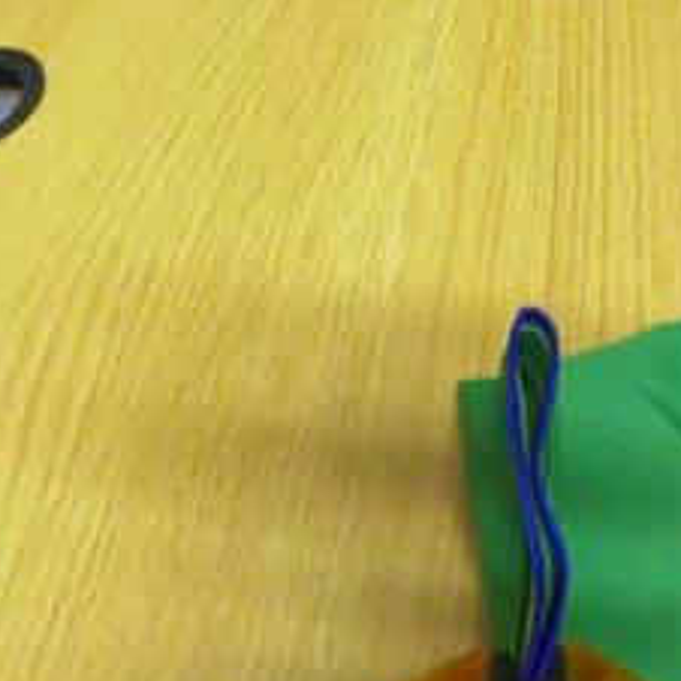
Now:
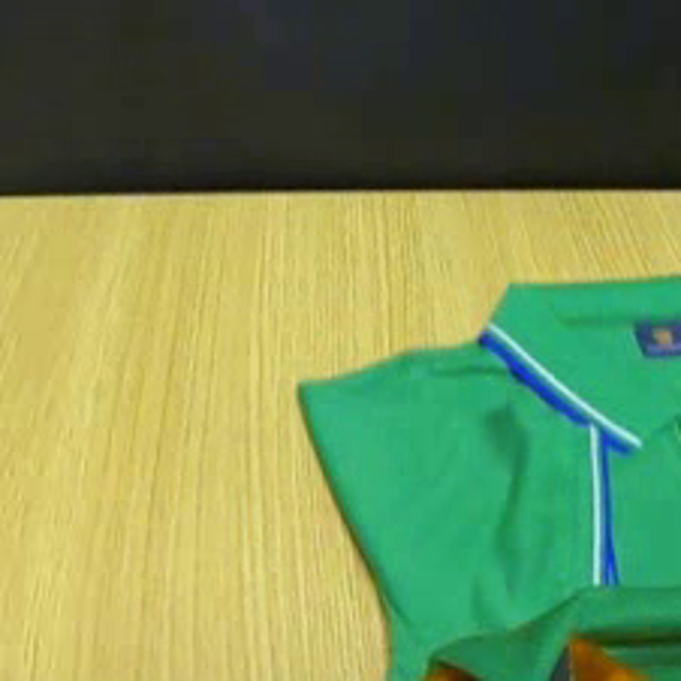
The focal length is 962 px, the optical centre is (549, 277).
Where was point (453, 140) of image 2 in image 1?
out of view
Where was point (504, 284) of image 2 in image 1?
out of view
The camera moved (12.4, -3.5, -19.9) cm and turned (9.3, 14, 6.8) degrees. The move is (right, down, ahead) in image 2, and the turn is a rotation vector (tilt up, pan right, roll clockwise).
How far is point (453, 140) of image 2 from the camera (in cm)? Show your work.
In image 1: out of view, so can't triangulate
Depth by eye ≈ 57.5 cm
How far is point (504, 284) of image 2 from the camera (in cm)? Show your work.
In image 1: out of view, so can't triangulate
Depth by eye ≈ 51.7 cm
